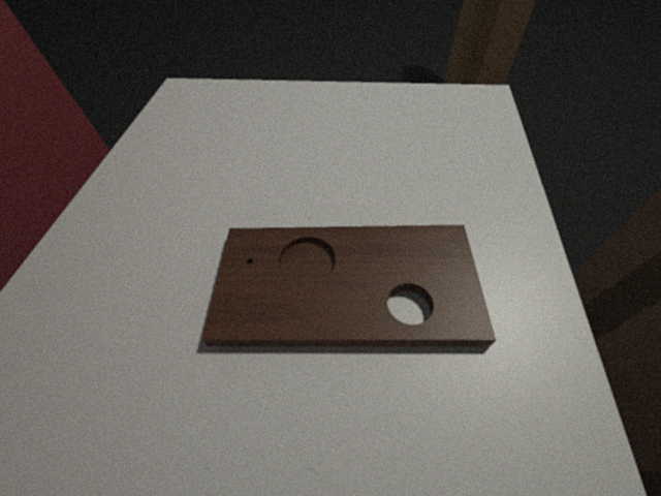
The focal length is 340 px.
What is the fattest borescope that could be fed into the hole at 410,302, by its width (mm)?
36
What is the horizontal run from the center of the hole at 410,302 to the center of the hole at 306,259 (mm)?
94
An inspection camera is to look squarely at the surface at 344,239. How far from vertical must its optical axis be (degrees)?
0
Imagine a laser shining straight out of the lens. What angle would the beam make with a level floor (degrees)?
54
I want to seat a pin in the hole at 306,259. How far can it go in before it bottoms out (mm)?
7
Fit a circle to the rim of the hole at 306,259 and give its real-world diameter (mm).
50
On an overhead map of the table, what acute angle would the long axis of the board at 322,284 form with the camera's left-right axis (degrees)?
1
